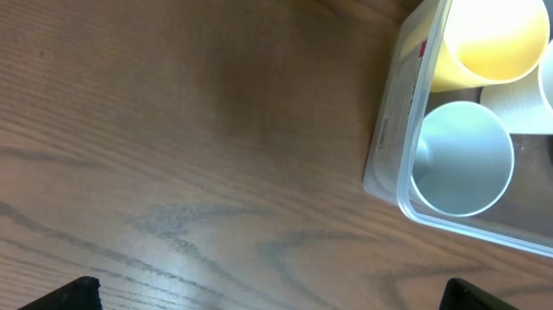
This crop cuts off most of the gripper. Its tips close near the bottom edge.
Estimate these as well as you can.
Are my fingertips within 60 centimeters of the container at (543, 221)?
Yes
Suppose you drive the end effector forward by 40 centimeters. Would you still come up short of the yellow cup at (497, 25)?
No
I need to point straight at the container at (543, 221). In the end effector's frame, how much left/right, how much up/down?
26.5 centimeters to the right, 11.7 centimeters down
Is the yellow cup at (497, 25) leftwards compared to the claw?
No
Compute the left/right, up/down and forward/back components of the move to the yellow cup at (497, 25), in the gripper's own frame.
16.8 centimeters to the right, 5.5 centimeters up, 20.6 centimeters forward
